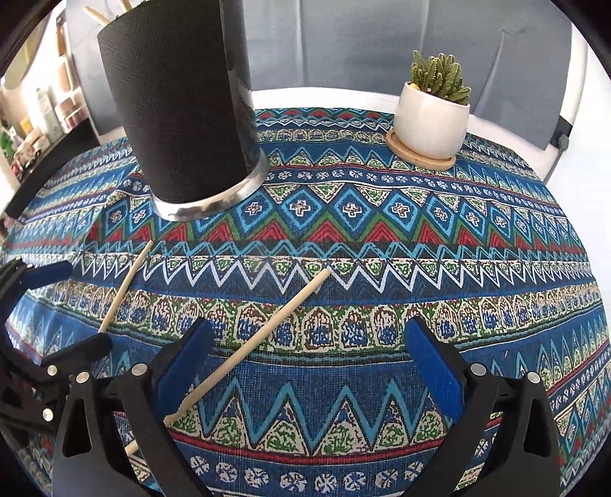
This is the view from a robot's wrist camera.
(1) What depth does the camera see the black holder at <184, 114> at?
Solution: 0.109m
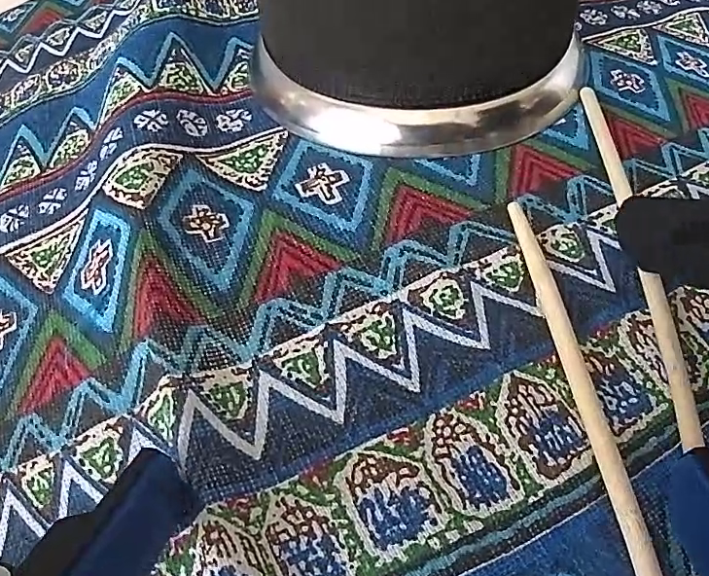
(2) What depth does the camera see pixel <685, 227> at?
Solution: 0.109m
